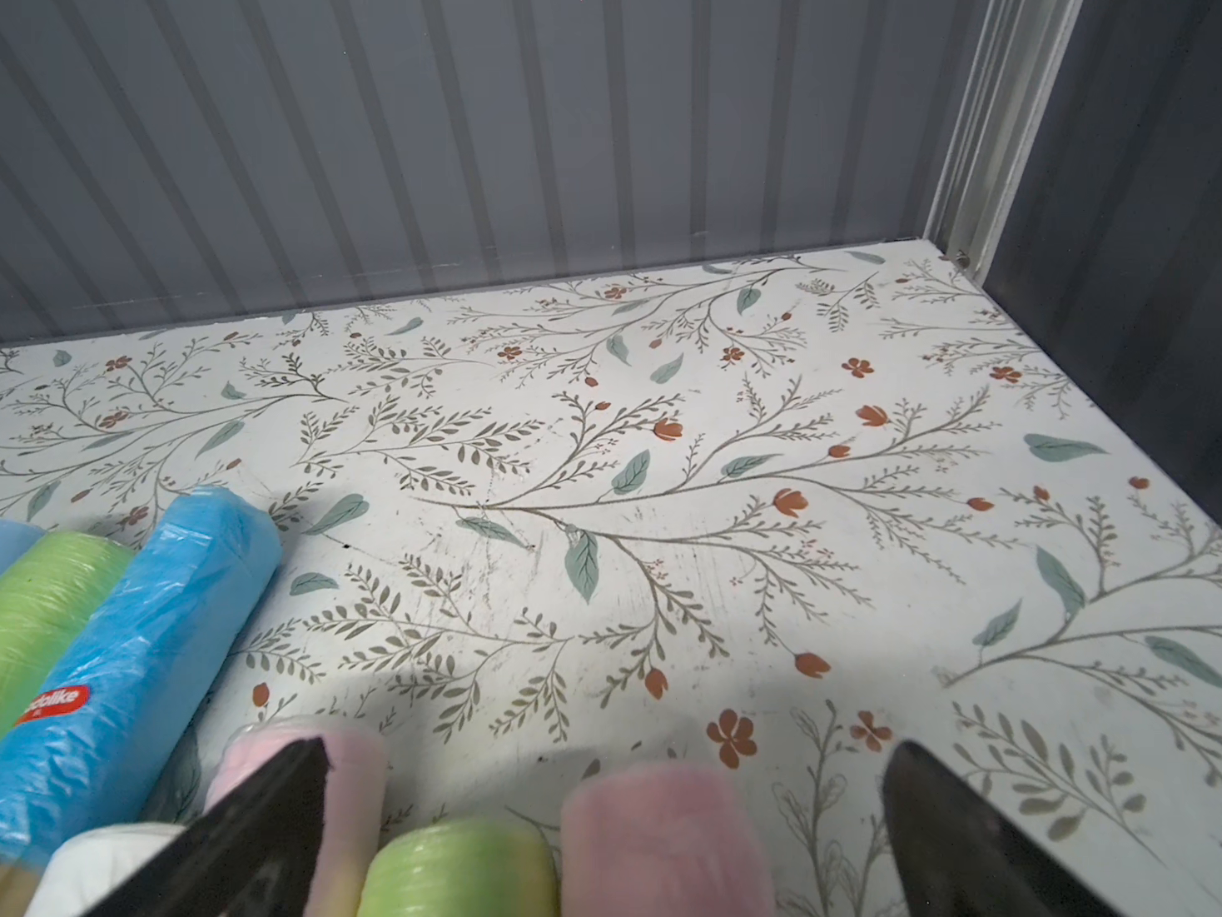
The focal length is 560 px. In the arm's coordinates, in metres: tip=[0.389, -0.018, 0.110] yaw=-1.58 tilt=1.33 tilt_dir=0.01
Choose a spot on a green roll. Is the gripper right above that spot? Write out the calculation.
Green roll: at (458, 889)
Spot straight below the gripper: (631, 874)
Error right in the picture ≈ -0.041 m
Error up in the picture ≈ -0.001 m
Picture right, in the arm's axes = (cos(yaw), sin(yaw)) = (cos(-1.58), sin(-1.58)) = (-0.009, -1.000)
Picture up, in the arm's axes = (-sin(yaw), cos(yaw)) = (1.000, -0.009)
Move = error right × picture right + error up × picture up = -0.041 × (-0.009, -1.000) + (-0.001) × (1.000, -0.009) = (-0.001, 0.041) m
New position = tip + move = (0.389, -0.018) + (-0.001, 0.041) = (0.388, 0.023) m
Length of the move = √((-0.001)² + 0.041²) = 0.041 m
Lined up (within 0.02 m)? 0.041 ≥ 0.02, so no
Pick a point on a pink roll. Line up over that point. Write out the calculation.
Pink roll: at (666, 856)
Spot straight below the gripper: (631, 874)
Error right in the picture ≈ 0.009 m
Error up in the picture ≈ 0.003 m
Picture right, in the arm's axes = (cos(yaw), sin(yaw)) = (cos(-1.58), sin(-1.58)) = (-0.009, -1.000)
Picture up, in the arm's axes = (-sin(yaw), cos(yaw)) = (1.000, -0.009)
Move = error right × picture right + error up × picture up = 0.009 × (-0.009, -1.000) + 0.003 × (1.000, -0.009) = (0.003, -0.009) m
New position = tip + move = (0.389, -0.018) + (0.003, -0.009) = (0.392, -0.027) m
Length of the move = √(0.003² + (-0.009)²) = 0.009 m
Lined up to begin with (within 0.02 m)? 0.009 < 0.02, so yes
